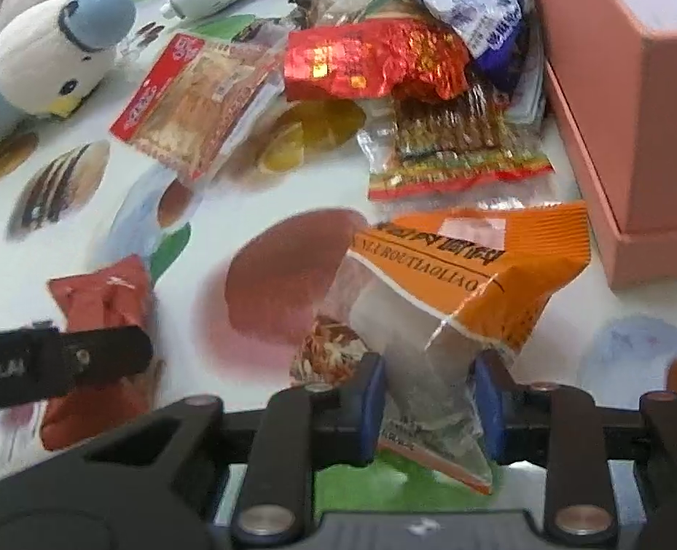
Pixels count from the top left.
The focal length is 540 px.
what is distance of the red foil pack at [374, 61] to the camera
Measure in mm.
284 mm

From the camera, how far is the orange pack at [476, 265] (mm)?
145 mm

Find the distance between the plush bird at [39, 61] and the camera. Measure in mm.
403 mm

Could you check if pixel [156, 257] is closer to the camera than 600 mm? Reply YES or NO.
YES

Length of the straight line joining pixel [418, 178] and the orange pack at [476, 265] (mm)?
134 mm

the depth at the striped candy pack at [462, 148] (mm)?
273 mm

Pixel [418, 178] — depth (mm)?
270 mm

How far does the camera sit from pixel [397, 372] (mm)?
141 mm

